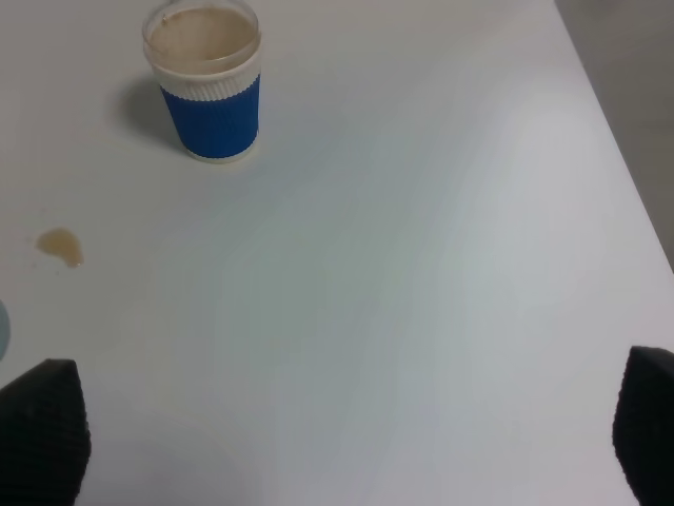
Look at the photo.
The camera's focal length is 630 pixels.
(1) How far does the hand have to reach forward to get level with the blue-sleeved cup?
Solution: 36.2 centimetres
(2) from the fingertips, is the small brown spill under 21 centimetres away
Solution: No
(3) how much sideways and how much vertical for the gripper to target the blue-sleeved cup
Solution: 9.4 centimetres left and 4.2 centimetres up
